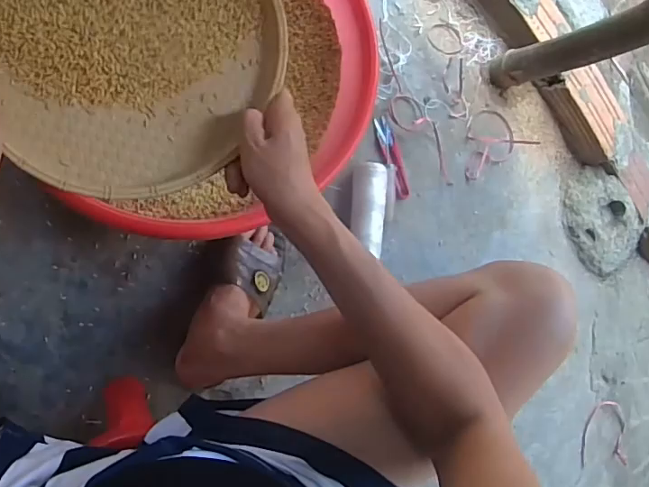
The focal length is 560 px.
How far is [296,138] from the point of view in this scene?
410 millimetres

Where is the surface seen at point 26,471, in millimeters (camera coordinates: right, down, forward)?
(-236, 200, 389)

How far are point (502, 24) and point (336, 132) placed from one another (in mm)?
453

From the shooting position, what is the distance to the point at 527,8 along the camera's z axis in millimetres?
834

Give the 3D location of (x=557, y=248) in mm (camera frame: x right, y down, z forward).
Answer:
(423, 15, 931)

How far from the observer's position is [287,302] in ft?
2.48

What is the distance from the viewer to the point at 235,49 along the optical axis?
0.44 meters

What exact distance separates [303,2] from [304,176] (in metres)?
0.37

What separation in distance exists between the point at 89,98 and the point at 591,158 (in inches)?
34.63

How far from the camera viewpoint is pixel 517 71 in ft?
2.73

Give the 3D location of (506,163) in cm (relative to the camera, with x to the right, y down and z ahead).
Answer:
(31.2, -12.5, 89.3)

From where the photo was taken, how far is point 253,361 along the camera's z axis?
596mm

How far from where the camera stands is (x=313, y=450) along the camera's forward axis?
0.45 meters

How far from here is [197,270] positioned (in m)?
0.69

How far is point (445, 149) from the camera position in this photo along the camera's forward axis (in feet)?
2.77
